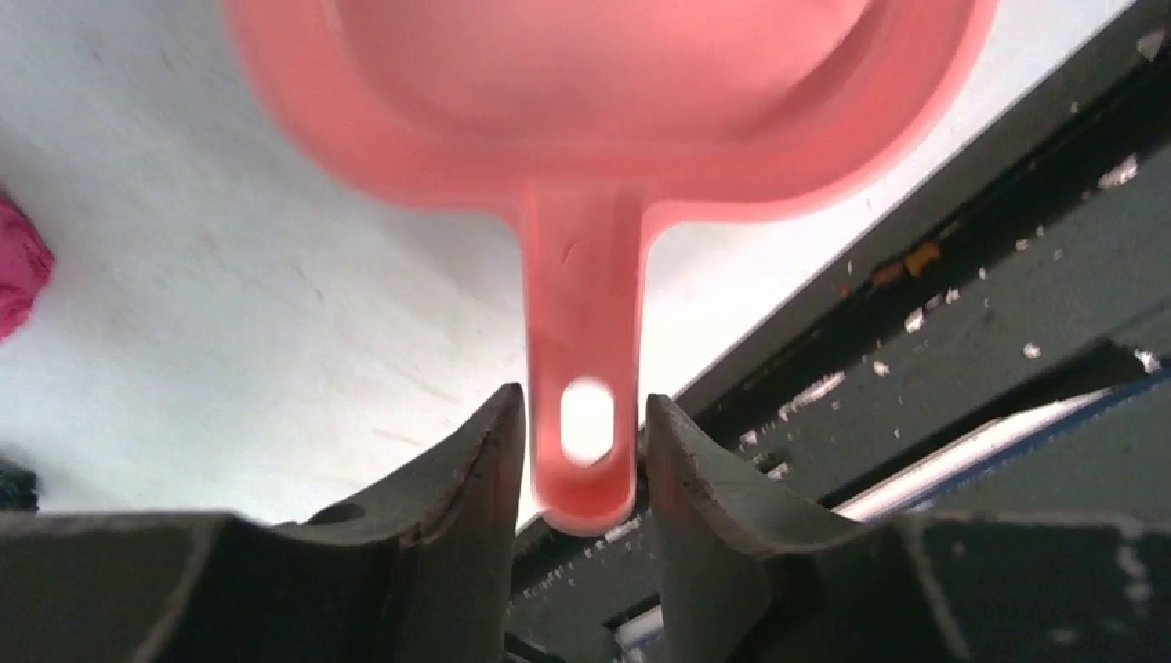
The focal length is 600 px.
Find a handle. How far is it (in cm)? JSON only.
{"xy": [583, 249], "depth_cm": 12.7}
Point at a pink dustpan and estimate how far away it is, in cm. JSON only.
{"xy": [599, 118], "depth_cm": 14.5}
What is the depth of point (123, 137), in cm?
16.9
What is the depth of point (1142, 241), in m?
0.14
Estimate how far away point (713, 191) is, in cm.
13.1
